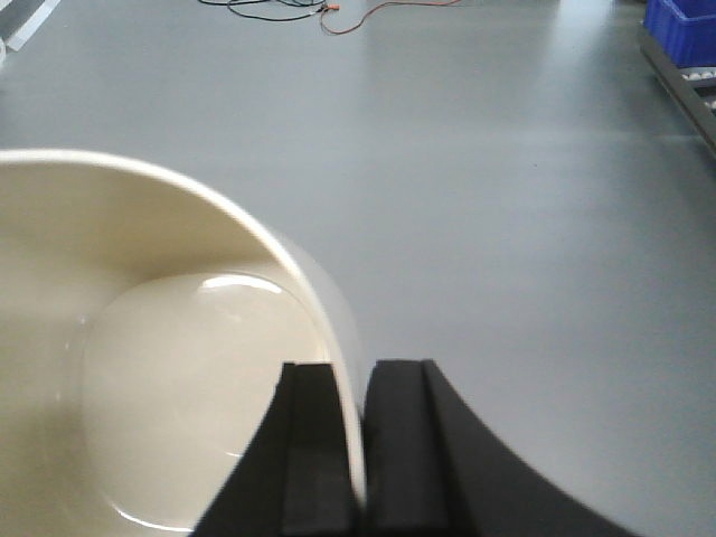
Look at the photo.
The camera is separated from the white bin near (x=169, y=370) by 18 cm.
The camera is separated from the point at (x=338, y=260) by 150 cm.
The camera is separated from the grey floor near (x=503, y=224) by 157 cm.
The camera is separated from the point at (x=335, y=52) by 238 cm.
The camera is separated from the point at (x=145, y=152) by 190 cm.
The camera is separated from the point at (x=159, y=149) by 192 cm.
